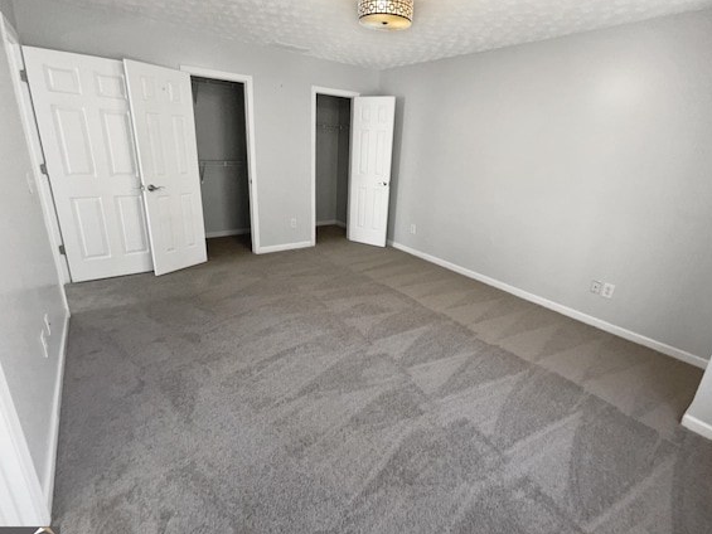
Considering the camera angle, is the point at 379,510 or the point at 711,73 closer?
the point at 379,510

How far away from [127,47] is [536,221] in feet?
13.6

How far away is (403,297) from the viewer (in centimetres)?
338

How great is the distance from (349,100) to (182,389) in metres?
4.90

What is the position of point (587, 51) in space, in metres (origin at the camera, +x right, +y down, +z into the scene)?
(1.90, -1.77, 2.66)

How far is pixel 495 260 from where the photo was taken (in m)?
3.71

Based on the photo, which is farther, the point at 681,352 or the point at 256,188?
the point at 256,188

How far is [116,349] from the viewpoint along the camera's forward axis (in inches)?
97.7

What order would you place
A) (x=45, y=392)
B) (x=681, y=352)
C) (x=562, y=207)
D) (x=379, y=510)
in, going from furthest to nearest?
(x=562, y=207)
(x=681, y=352)
(x=45, y=392)
(x=379, y=510)

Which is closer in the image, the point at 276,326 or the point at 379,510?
the point at 379,510

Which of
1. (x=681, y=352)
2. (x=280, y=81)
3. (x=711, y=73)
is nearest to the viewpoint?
(x=711, y=73)

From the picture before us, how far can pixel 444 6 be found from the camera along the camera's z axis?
2401 millimetres

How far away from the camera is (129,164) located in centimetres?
342

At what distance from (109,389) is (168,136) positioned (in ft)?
8.19

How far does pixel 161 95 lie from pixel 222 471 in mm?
3353

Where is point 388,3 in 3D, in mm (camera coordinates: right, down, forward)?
(207, -1634, 2062)

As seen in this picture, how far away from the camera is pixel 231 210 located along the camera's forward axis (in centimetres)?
520

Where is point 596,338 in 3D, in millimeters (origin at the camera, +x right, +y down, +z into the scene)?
(2006, 588, 2789)

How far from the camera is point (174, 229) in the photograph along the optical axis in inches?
149

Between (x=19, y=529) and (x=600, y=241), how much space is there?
12.5ft

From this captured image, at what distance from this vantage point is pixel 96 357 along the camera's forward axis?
7.88 feet

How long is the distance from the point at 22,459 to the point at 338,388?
1353mm

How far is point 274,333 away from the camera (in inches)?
106
